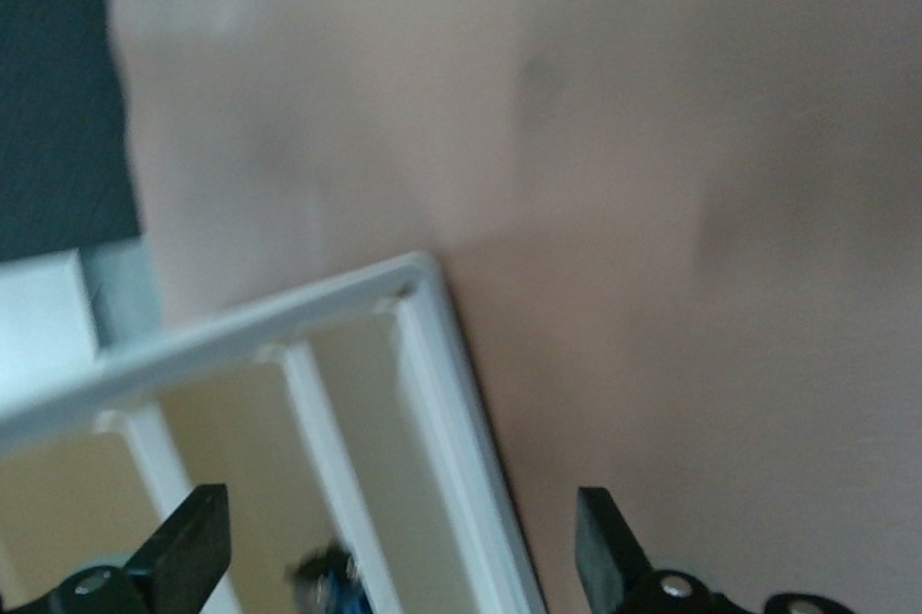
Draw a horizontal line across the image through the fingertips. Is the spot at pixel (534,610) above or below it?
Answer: Below.
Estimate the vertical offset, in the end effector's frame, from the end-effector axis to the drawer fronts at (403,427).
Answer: Down: 2.8 cm.
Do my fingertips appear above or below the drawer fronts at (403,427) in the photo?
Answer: Below.
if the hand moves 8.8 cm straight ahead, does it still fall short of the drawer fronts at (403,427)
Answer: Yes.
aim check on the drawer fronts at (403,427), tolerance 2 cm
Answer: No.
